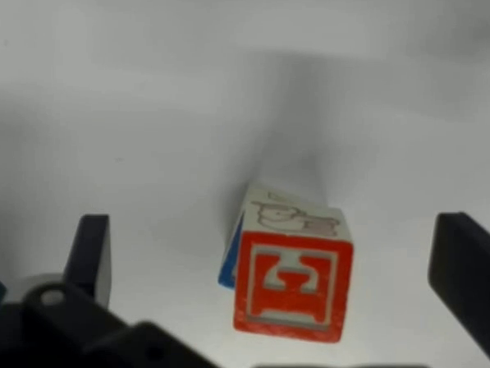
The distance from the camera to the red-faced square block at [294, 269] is 16.2 centimeters.
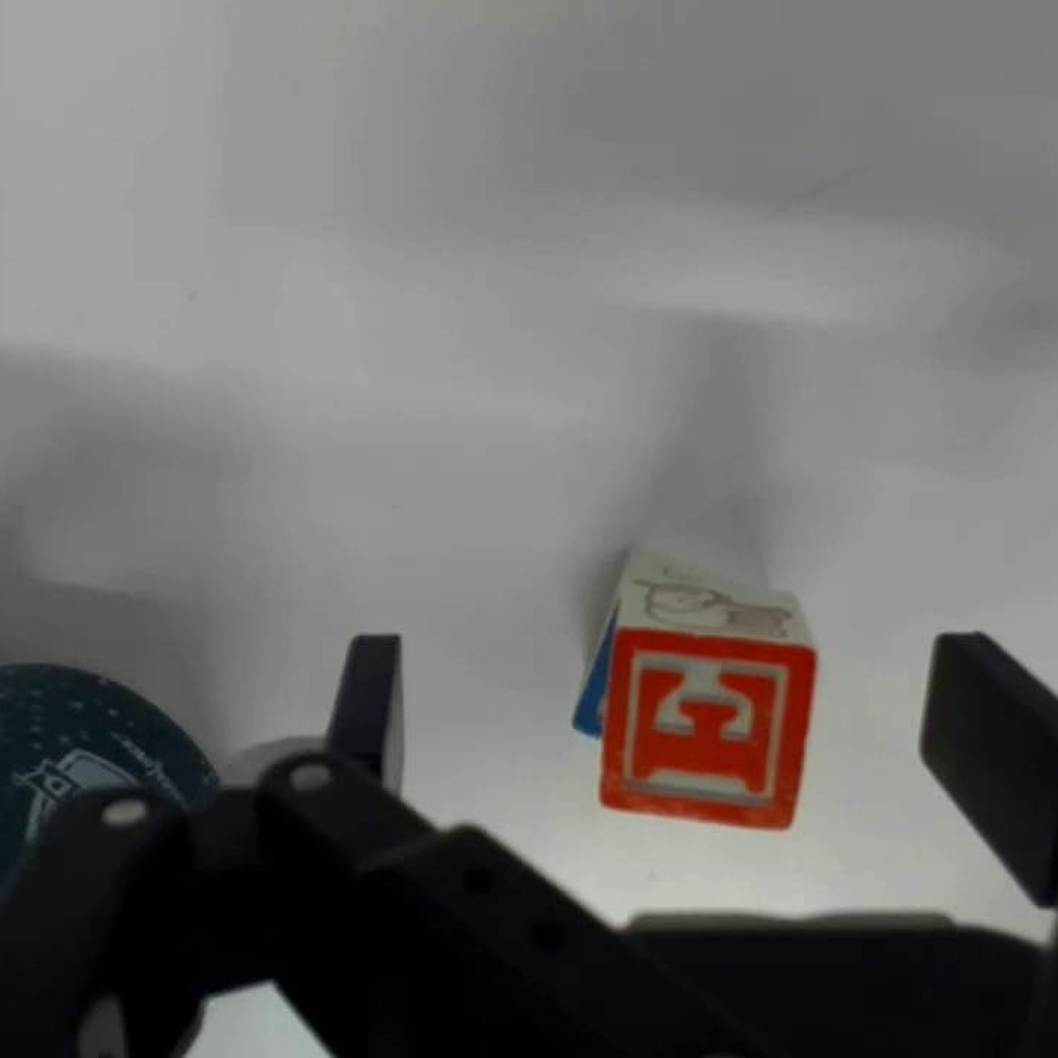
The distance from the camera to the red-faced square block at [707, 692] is 16.1 centimeters.
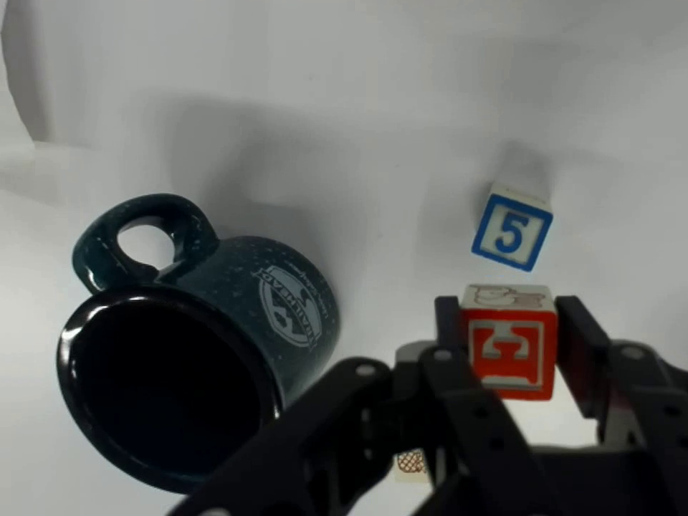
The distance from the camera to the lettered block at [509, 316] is 16.1 centimeters.
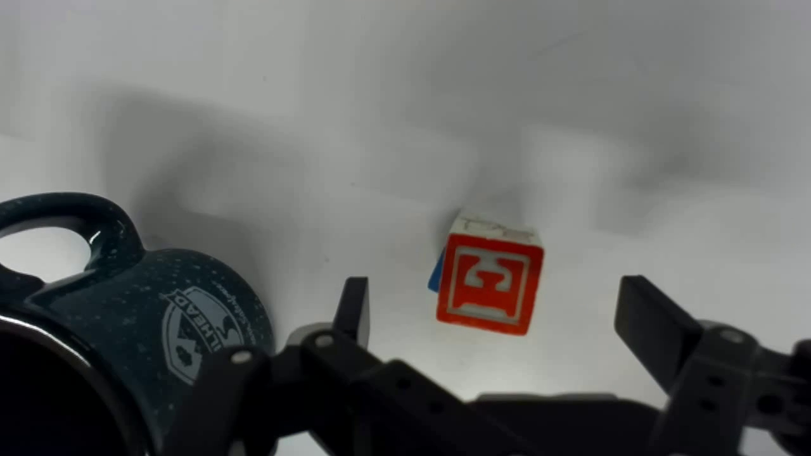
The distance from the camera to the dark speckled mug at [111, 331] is 15.2 centimeters.
